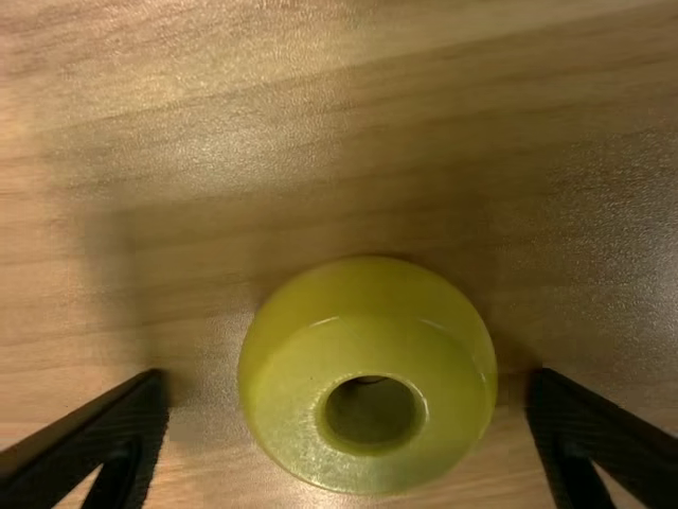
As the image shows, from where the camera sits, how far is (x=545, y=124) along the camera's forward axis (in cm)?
7.0

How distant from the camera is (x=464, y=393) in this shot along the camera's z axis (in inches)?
2.70

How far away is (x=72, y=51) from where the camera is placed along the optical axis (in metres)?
0.064

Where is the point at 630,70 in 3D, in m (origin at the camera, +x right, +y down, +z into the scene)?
(0.047, -0.029, 0.066)

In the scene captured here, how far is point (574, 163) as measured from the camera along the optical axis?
0.072 m

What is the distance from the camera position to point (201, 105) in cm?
6.8

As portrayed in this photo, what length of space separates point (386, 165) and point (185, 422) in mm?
75

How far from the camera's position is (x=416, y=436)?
7.3cm

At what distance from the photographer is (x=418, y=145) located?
0.071 m

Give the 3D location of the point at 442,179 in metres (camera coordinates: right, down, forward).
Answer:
(0.018, -0.013, 0.074)

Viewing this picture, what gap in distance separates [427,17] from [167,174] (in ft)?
0.164

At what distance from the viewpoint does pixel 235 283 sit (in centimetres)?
8.2

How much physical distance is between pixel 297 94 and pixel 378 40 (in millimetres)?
15

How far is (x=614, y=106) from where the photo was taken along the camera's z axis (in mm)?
68

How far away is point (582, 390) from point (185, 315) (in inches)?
3.02

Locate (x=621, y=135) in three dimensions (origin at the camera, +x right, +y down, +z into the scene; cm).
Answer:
(4.8, -2.0, 7.0)

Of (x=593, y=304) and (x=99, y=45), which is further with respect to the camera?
(x=593, y=304)

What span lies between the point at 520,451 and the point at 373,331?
0.067 meters

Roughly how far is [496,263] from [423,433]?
0.034 metres
